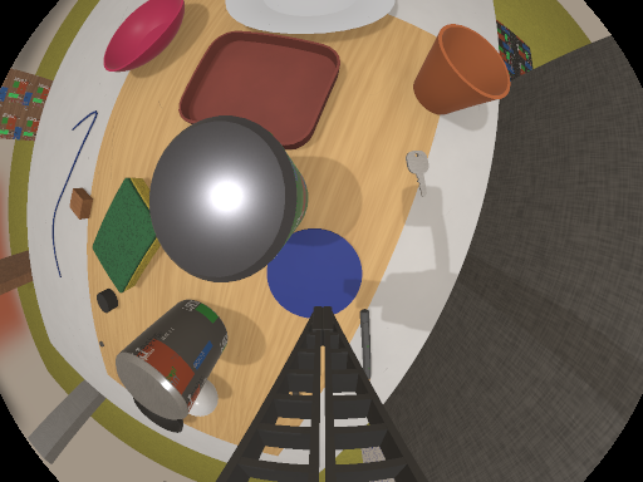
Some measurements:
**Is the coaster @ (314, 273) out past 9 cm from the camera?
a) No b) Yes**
b)

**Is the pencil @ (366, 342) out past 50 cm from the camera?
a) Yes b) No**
b)

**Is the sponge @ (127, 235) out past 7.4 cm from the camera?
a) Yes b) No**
a)

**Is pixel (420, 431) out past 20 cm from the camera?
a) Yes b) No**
a)

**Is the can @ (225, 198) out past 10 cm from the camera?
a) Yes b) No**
b)

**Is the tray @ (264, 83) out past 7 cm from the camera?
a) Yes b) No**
a)

